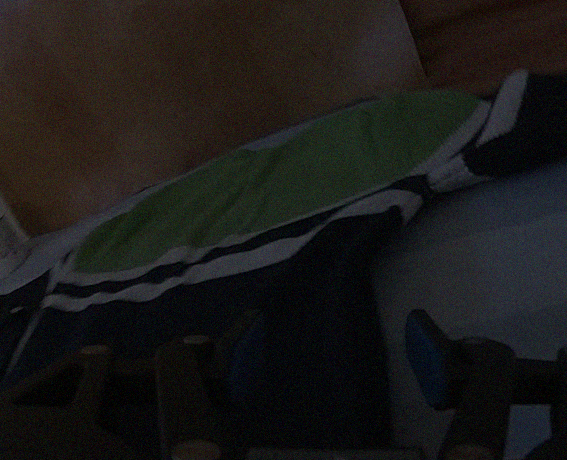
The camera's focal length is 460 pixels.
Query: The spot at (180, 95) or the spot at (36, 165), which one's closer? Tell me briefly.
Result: The spot at (180, 95) is the nearer one.
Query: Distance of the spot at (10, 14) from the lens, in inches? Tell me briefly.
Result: Somewhere near 19.8 in.
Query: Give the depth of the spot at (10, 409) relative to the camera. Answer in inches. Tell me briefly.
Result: The spot at (10, 409) sits about 2.6 in away.
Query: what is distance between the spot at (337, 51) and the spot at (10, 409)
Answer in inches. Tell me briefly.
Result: The distance is about 16.6 in.
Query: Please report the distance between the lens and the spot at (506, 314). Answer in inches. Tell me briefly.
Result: Estimated at 6.7 in.
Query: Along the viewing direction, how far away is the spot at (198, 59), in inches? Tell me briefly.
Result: That's 18.7 in.
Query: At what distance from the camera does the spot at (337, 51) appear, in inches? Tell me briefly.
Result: It's 16.7 in away.
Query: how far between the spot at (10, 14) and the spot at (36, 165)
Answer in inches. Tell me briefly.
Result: Looks like 9.1 in.
